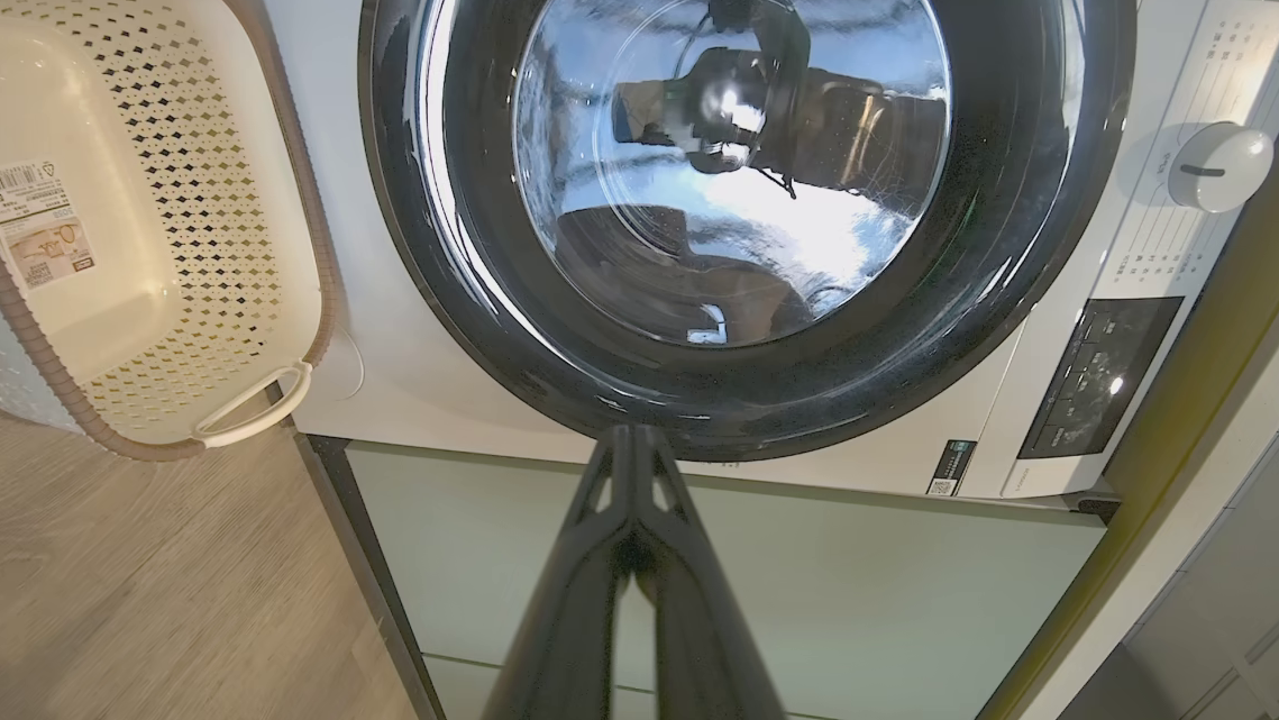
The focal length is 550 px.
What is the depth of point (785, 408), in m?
0.437
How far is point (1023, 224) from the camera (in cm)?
34.4
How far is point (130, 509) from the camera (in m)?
0.448
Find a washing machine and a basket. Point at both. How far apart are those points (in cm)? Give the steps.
Washing machine: pixel (793, 215), depth ≈ 40.6 cm
Basket: pixel (128, 269), depth ≈ 42.8 cm
Difference in the image plane ≈ 52.5 cm
Depth difference = 42.8 - 40.6 = 2.2 cm
Total distance = sqrt(difference in the image plane^2 + depth difference^2) = sqrt(52.5^2 + 2.2^2) = 52.5 cm
